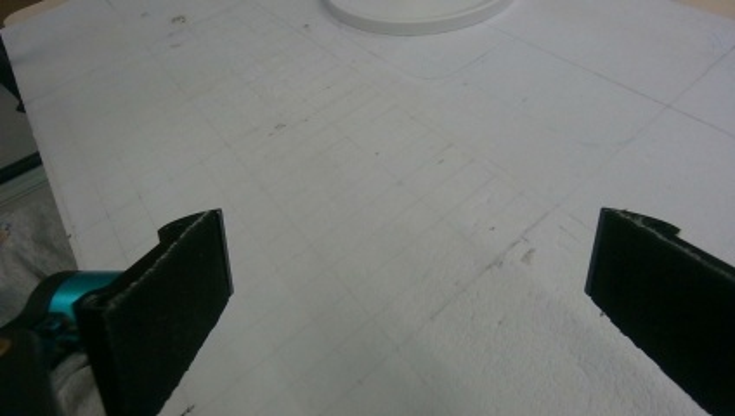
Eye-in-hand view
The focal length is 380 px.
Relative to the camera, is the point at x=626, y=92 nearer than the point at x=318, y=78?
yes
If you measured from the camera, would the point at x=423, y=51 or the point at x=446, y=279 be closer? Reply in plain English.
The nearer one is the point at x=446, y=279.
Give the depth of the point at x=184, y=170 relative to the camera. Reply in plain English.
I'd estimate 27.8 centimetres.
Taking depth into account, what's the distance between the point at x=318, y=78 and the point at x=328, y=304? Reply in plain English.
The distance is about 20.2 centimetres.
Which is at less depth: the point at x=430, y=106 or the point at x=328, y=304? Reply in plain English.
the point at x=328, y=304
